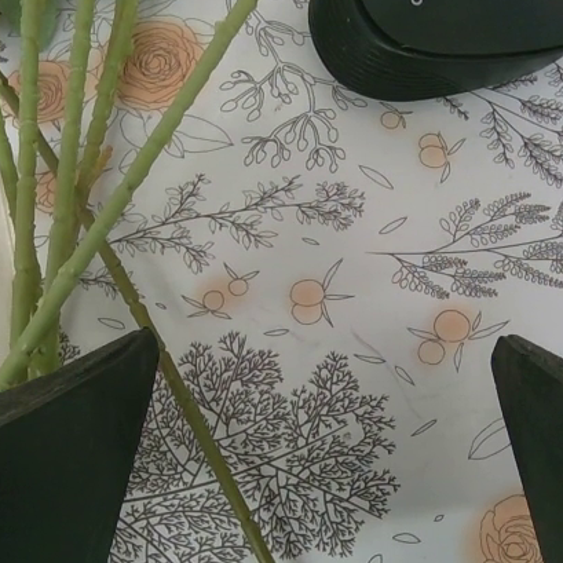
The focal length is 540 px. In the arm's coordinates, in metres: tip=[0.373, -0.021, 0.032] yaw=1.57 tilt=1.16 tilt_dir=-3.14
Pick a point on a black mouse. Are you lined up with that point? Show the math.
Black mouse: at (450, 19)
Spot straight below the gripper: (323, 359)
Offset right in the image ≈ 0.042 m
Offset up in the image ≈ 0.111 m
Image right, in the arm's axes = (cos(yaw), sin(yaw)) = (cos(1.57), sin(1.57)) = (0.001, 1.000)
Image up, in the arm's axes = (-sin(yaw), cos(yaw)) = (-1.000, 0.001)
Move = offset right · image right + offset up · image up = 0.042 · (0.001, 1.000) + 0.111 · (-1.000, 0.001) = (-0.111, 0.042) m
New position = tip + move = (0.373, -0.021) + (-0.111, 0.042) = (0.262, 0.021) m
Distance to move = √((-0.111)² + 0.042²) = 0.119 m
Lined up (within 0.02 m)? 0.119 ≥ 0.02, so no
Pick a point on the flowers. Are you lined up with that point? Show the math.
Flowers: at (66, 197)
Spot straight below the gripper: (323, 359)
Offset right in the image ≈ -0.080 m
Offset up in the image ≈ 0.047 m
Image right, in the arm's axes = (cos(yaw), sin(yaw)) = (cos(1.57), sin(1.57)) = (0.001, 1.000)
Image up, in the arm's axes = (-sin(yaw), cos(yaw)) = (-1.000, 0.001)
Move = offset right · image right + offset up · image up = -0.080 · (0.001, 1.000) + 0.047 · (-1.000, 0.001) = (-0.047, -0.080) m
New position = tip + move = (0.373, -0.021) + (-0.047, -0.080) = (0.326, -0.101) m
Distance to move = √((-0.047)² + (-0.080)²) = 0.093 m
Lined up (within 0.02 m)? 0.093 ≥ 0.02, so no
